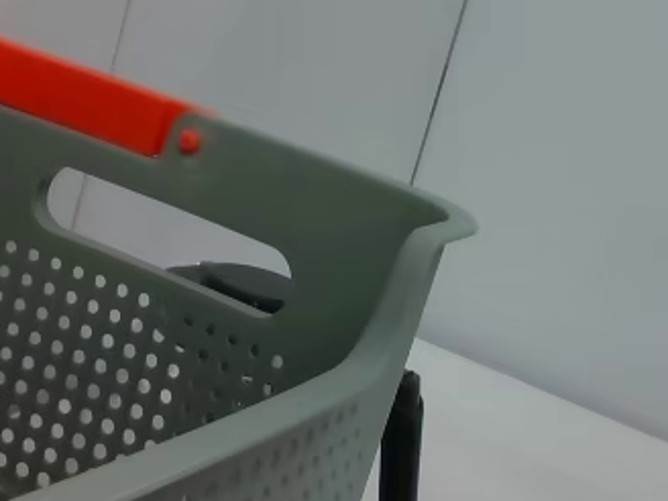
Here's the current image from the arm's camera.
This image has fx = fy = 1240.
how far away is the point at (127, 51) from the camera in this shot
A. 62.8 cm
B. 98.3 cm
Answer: A
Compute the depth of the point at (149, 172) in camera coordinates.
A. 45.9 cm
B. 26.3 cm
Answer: A
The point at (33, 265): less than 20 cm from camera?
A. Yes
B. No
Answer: B
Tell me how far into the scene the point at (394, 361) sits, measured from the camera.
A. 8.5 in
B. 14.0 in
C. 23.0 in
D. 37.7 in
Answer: B
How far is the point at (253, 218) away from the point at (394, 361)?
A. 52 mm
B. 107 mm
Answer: B
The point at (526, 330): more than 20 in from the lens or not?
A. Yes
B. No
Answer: A
